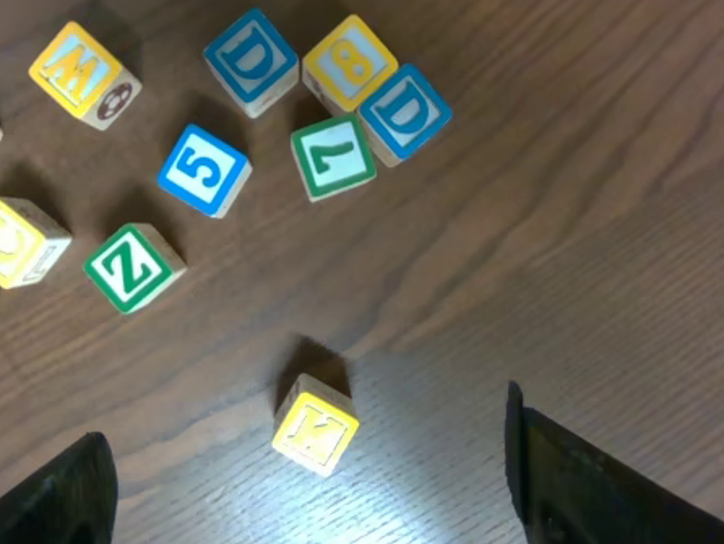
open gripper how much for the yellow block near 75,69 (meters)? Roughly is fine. 0.03 meters
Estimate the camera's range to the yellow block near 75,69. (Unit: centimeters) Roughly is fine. 22 centimeters
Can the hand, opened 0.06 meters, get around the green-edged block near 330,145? Yes
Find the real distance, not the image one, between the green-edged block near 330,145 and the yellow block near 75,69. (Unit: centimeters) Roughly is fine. 11 centimeters
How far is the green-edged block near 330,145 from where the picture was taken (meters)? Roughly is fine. 0.23 meters
